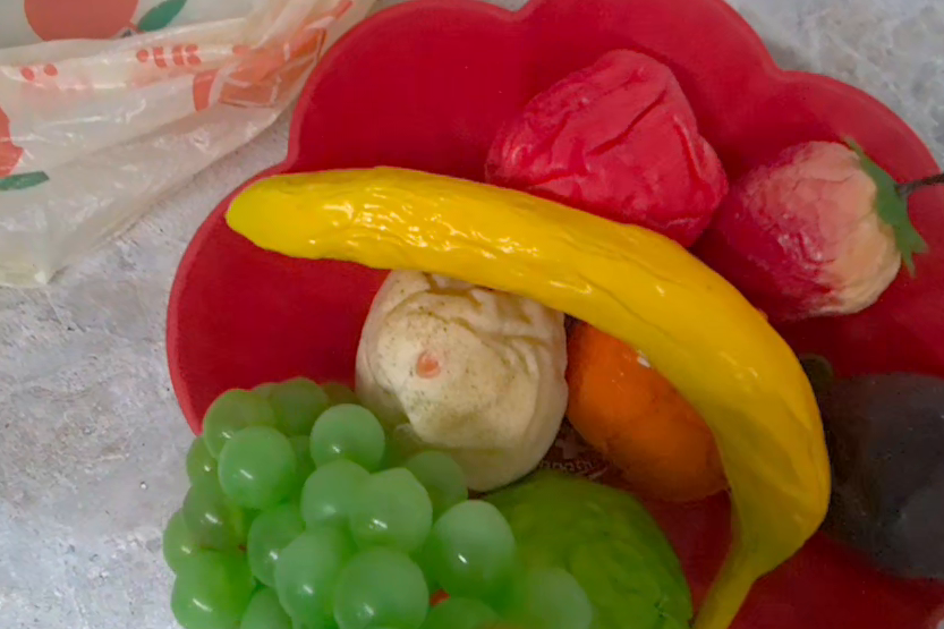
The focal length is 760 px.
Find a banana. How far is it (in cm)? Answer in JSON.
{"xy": [602, 277], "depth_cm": 19.7}
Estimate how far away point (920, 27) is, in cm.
30.9
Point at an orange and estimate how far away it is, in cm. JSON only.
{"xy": [636, 415], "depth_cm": 22.9}
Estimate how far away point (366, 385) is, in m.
0.211
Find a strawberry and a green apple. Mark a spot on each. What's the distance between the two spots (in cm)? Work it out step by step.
Strawberry: at (809, 228), depth ≈ 22.5 cm
Green apple: at (621, 593), depth ≈ 20.6 cm
Difference across the image ≈ 11.0 cm
Depth difference = 22.5 - 20.6 = 1.9 cm
Distance = √(difference across the image² + depth difference²) = √(11.0² + 1.9²) = 11.2 cm
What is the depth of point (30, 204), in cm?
25.7
